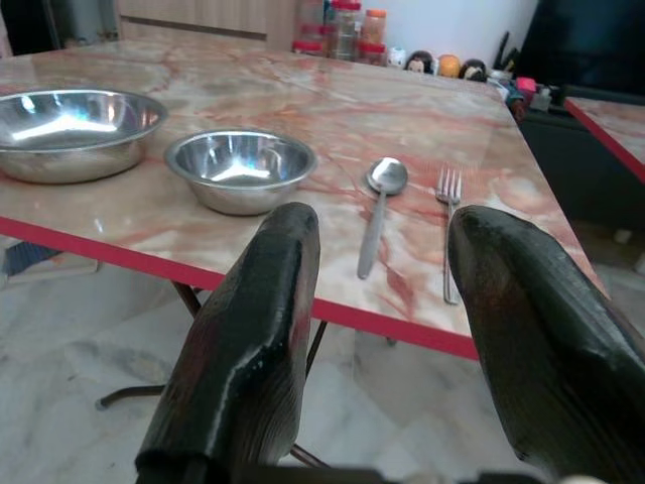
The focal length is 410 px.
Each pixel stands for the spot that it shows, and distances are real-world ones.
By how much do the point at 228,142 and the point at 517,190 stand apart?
0.295 metres

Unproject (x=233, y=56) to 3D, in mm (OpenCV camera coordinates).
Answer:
(-187, -387, 871)

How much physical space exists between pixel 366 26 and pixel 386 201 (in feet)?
4.282

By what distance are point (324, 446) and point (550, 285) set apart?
938 millimetres

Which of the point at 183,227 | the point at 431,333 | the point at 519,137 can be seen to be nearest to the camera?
the point at 431,333

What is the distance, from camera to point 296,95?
0.652 meters

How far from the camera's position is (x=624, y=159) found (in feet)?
1.961

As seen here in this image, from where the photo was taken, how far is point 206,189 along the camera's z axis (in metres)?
0.289

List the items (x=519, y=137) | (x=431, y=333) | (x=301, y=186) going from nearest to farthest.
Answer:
(x=431, y=333)
(x=301, y=186)
(x=519, y=137)

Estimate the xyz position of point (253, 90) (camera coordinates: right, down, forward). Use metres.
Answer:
(-0.107, -0.235, 0.649)

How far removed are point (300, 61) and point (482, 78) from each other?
724mm

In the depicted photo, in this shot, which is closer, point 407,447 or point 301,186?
point 301,186

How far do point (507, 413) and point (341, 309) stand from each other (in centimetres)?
17.8

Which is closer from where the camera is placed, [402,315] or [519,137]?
[402,315]

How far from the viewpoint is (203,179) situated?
0.930 ft

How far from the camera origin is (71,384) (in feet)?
3.130

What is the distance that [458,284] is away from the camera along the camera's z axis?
0.098 meters

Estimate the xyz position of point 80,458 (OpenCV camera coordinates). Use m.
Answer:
(-0.489, 0.448, 0.827)

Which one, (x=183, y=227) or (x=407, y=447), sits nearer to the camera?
(x=183, y=227)

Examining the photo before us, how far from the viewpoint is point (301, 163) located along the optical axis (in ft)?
1.124

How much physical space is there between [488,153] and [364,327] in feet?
1.170

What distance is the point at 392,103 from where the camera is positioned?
672mm

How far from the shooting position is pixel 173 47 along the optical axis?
35.12 inches
